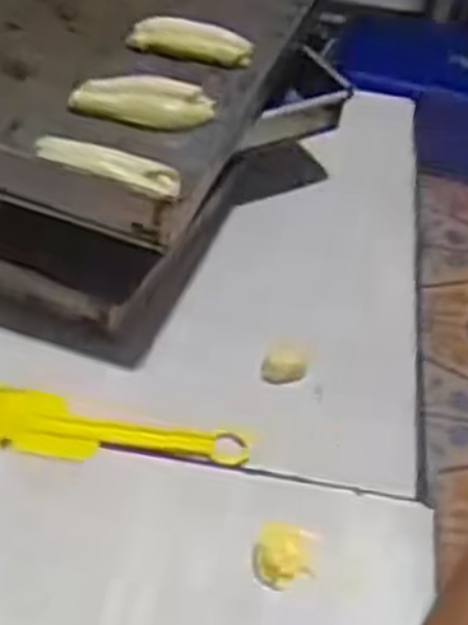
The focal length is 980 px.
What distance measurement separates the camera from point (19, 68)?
792 millimetres

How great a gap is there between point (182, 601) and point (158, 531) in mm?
43

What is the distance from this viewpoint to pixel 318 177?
0.870 metres

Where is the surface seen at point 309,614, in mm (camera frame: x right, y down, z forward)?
(43, 174, 576)

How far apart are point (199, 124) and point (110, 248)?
6.18 inches

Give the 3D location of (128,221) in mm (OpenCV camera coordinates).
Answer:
(-69, -60, 633)

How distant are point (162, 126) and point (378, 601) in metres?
0.384

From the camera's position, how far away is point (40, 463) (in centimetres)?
62.1

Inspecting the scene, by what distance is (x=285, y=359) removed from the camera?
0.699 meters

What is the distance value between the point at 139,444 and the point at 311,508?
0.120 metres

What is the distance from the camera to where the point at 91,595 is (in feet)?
1.809

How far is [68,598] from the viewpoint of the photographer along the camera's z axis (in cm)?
54.7

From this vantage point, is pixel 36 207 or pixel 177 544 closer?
pixel 177 544

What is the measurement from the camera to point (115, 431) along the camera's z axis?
64.5 cm

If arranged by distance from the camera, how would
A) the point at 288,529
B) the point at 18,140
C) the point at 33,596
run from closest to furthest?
the point at 33,596
the point at 288,529
the point at 18,140

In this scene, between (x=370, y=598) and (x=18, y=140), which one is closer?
(x=370, y=598)

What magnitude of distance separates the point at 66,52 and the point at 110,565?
1.457 feet

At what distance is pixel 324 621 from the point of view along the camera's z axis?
0.575 m

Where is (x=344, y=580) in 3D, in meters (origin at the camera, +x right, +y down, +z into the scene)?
(0.066, 0.159, 0.590)

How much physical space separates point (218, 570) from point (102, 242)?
22.8 centimetres

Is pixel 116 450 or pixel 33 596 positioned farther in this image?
pixel 116 450

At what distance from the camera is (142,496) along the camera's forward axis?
1.971ft

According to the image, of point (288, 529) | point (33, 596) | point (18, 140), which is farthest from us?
point (18, 140)
